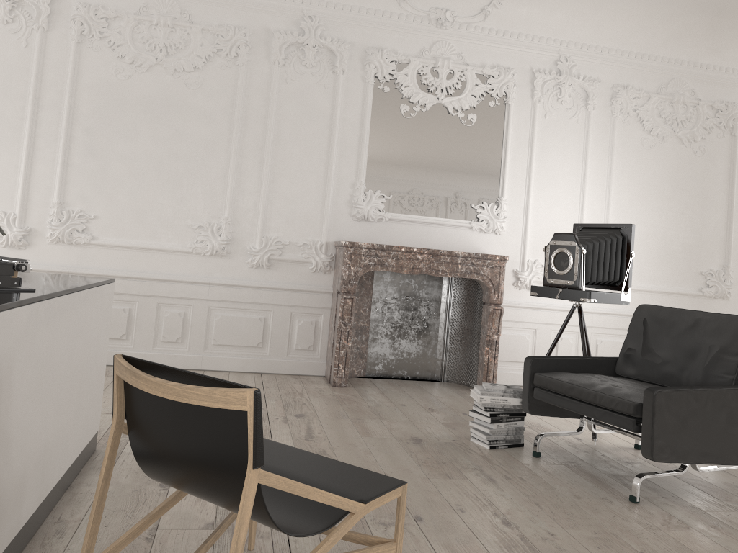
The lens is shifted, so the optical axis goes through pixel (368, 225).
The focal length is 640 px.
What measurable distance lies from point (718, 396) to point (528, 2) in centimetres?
421

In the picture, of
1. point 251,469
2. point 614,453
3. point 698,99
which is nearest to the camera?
point 251,469

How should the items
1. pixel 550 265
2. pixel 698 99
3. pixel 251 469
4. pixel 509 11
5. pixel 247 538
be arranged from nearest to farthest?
pixel 251 469
pixel 247 538
pixel 550 265
pixel 509 11
pixel 698 99

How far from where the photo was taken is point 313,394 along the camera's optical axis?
16.6 feet

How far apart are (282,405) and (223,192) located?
6.77 feet

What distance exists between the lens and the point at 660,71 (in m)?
6.63

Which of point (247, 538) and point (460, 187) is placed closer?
point (247, 538)

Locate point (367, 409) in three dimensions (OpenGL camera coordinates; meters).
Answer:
(-0.01, -1.35, -4.69)

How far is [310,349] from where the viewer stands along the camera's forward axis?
581 centimetres

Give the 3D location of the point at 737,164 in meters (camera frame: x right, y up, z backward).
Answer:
(3.92, 0.65, -6.78)

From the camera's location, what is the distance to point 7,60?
5.41m

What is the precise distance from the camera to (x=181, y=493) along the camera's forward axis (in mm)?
2014

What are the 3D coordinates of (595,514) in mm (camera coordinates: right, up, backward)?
(1062, -1354, -2984)

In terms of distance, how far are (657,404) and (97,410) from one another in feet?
9.11

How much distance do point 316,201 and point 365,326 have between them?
4.17 feet

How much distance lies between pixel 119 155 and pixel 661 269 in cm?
539

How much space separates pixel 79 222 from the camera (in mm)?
5456

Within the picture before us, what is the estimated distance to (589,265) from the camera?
4503mm

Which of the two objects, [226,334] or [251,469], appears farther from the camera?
[226,334]

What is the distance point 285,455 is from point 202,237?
3719 mm

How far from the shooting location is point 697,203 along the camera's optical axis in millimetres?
6674

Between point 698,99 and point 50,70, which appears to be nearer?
point 50,70

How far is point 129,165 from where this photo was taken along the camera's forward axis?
18.3 feet
